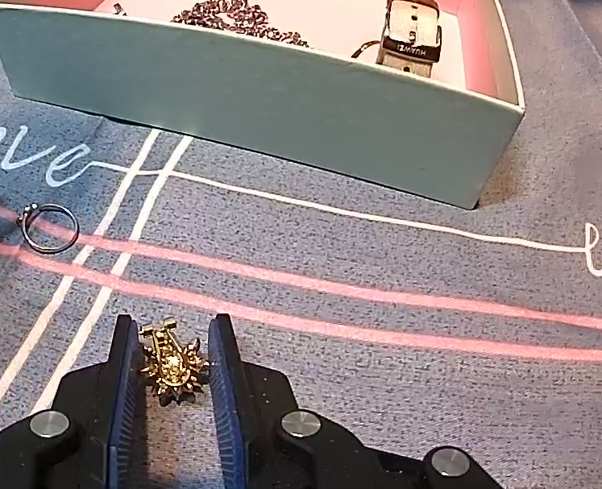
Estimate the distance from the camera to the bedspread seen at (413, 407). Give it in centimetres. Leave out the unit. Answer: 13.0
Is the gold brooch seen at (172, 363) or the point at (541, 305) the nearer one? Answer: gold brooch seen at (172, 363)
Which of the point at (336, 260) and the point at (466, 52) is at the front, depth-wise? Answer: point at (336, 260)
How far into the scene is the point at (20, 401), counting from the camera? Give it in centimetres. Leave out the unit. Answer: 11.3
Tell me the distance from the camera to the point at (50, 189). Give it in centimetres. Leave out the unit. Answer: 15.9
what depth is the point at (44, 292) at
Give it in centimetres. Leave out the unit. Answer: 13.5
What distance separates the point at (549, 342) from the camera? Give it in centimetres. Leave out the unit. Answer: 14.3
